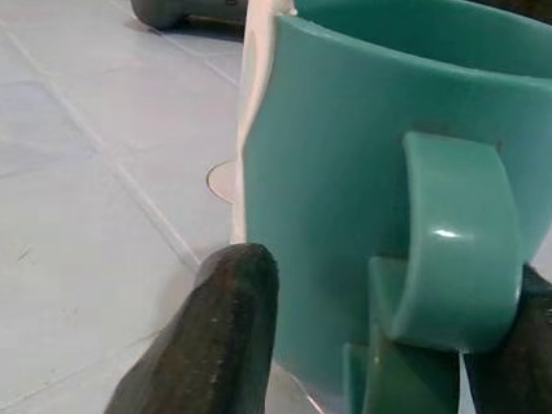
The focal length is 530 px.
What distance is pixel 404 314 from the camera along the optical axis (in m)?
0.07

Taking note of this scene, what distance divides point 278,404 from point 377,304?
2.55 inches

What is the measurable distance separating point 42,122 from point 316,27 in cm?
20.3

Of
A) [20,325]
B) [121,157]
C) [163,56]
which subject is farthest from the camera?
[163,56]

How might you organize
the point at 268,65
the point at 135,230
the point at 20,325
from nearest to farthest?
1. the point at 268,65
2. the point at 20,325
3. the point at 135,230

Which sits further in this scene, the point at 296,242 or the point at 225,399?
the point at 296,242

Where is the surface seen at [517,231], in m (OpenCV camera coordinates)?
(0.034, 0.003, 0.072)

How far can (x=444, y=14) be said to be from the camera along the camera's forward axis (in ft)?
0.55

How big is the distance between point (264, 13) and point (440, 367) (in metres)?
0.08

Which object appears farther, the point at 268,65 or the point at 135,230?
the point at 135,230

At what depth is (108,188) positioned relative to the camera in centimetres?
21.9

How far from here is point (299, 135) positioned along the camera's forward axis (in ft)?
0.35

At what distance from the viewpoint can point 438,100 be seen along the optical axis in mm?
87

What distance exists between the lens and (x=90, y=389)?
13.5 cm

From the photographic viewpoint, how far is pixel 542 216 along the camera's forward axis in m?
0.11

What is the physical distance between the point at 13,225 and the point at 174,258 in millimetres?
58

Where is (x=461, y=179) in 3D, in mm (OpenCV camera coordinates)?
(28, -4, 78)

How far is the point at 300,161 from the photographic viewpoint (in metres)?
0.11

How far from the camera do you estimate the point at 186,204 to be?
21.7 centimetres

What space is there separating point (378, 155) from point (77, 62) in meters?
0.30

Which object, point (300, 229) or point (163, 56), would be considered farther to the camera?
point (163, 56)

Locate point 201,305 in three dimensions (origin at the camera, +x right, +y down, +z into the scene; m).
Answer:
(-0.010, 0.013, 0.072)
